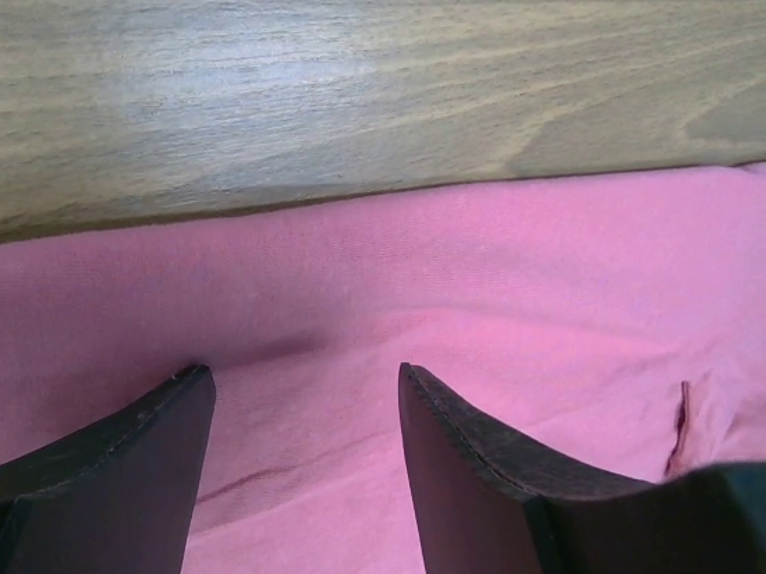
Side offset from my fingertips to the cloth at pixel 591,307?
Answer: My estimate is 12.3 centimeters to the right.
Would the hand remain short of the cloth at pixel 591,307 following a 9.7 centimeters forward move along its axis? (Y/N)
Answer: N.
